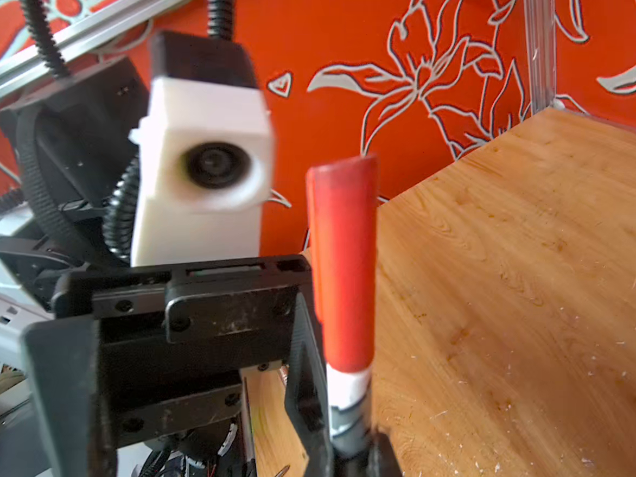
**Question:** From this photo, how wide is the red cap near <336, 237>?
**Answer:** 1.2 centimetres

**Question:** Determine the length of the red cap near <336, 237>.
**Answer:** 3.9 centimetres

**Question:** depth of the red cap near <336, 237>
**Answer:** 6.4 centimetres

